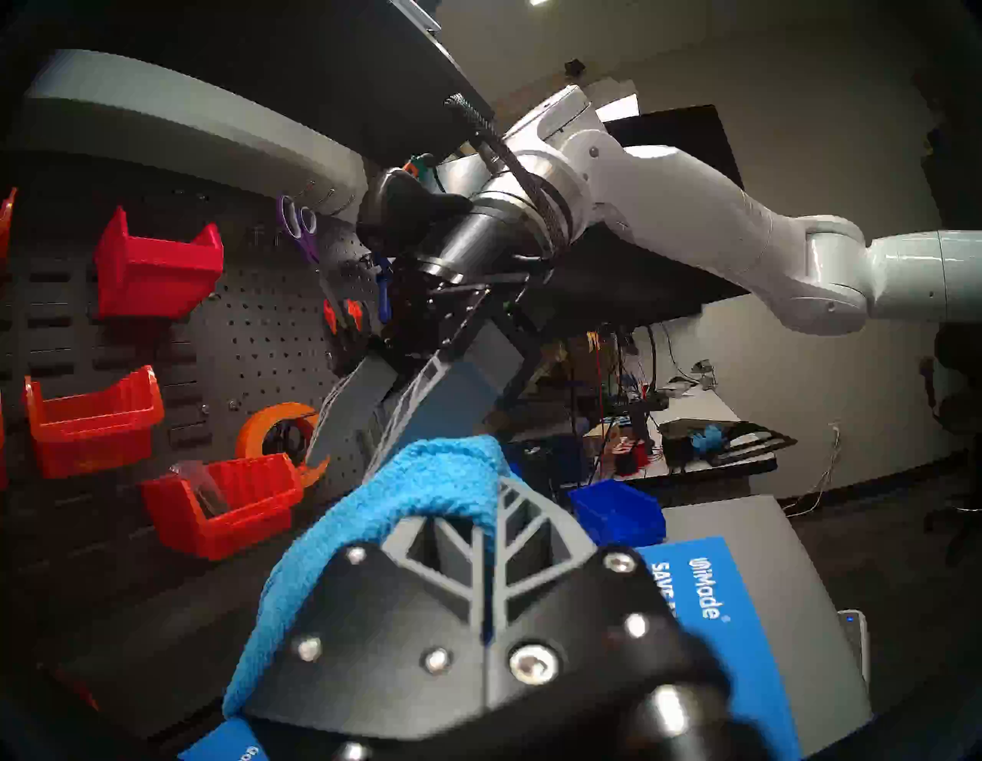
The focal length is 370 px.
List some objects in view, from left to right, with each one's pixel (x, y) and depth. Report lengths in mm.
- red plastic bin: [137, 276], 280 mm
- red plastic bin: [260, 493], 358 mm
- purple scissors: [300, 223], 505 mm
- blue plastic bin: [611, 511], 760 mm

